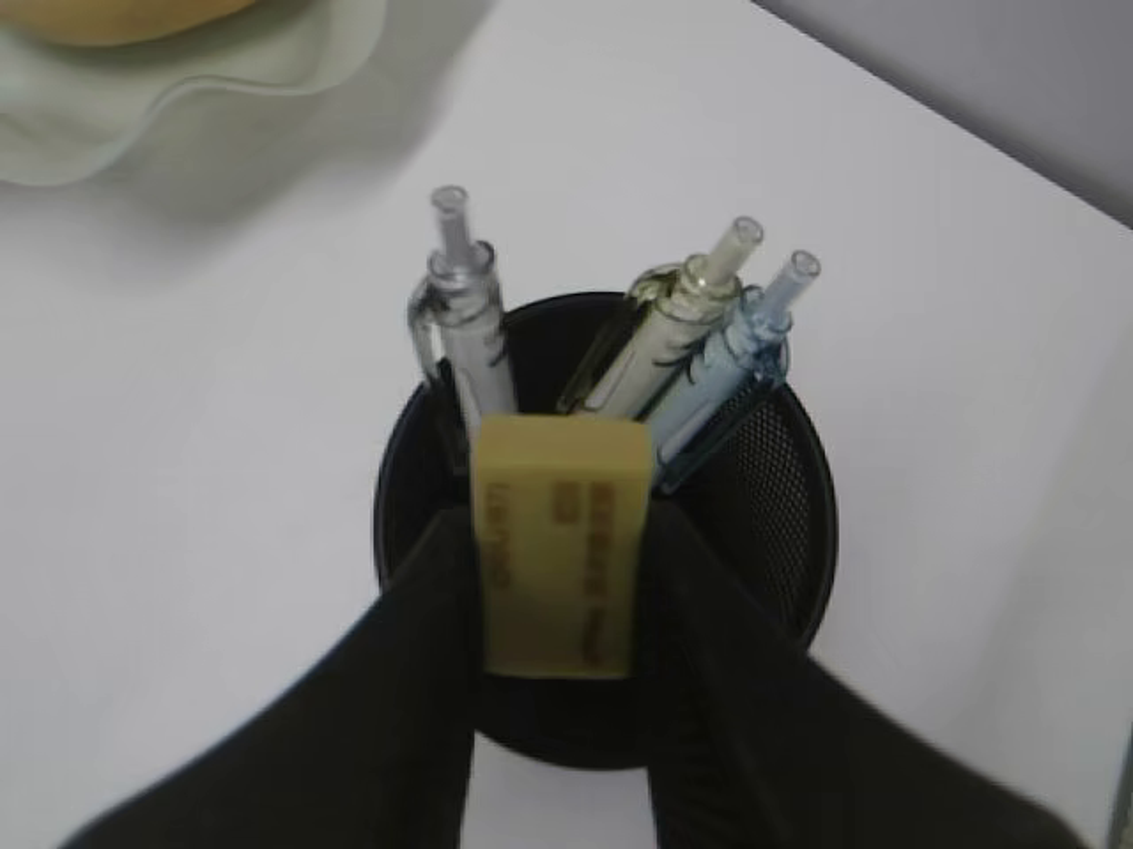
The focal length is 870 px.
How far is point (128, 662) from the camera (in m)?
0.228
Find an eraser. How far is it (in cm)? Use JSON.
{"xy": [560, 481], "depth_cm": 10.4}
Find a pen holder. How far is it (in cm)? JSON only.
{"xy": [756, 503], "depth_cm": 18.4}
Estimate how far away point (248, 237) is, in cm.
25.8
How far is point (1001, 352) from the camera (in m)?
0.271
